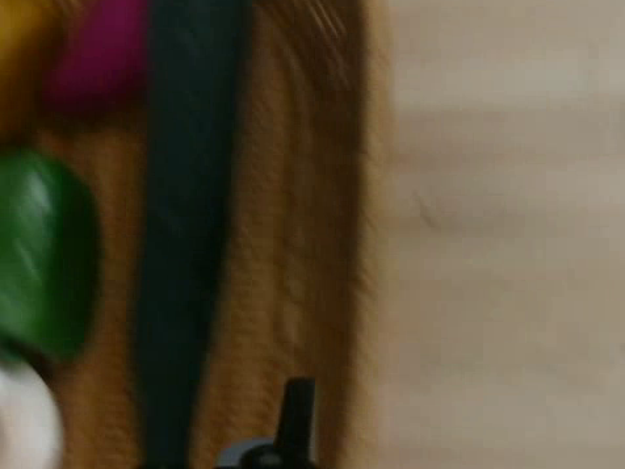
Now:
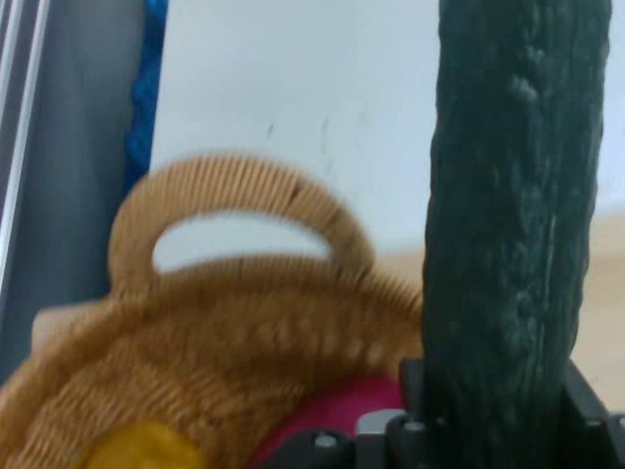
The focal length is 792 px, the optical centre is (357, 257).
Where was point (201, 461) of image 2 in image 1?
[53, 8]
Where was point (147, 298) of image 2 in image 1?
out of view
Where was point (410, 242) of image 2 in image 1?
out of view
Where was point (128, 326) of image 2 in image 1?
out of view
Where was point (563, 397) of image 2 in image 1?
out of view
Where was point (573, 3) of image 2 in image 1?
out of view
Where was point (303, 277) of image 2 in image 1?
out of view
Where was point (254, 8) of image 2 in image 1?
out of view
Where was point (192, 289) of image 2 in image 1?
out of view
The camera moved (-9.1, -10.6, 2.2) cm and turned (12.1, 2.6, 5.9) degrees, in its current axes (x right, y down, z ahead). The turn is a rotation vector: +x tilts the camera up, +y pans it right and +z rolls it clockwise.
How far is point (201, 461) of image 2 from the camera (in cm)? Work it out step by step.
Same point in image 1: (53, 8)
Lens distortion: small
Without the rotation = (53, 8) rotated by (-12.1, -2.6, -5.9) degrees = (8, 213)
Shift in y = 213 - 461 = -248 px
Pixels from centre = 213 - 257 = -44 px
Depth = (focal length * move down - pixels from centre * move ahead) / shift = (792 * (-10.6) - (-44) * 2.2) / (-248) = (-8395.2 - (-96.8)) / (-248) = -8298.4 / (-248) = 33.5 cm
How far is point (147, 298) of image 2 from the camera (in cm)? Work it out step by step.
Same point in image 1: out of view, so can't triangulate
Depth ≈ 32.4 cm
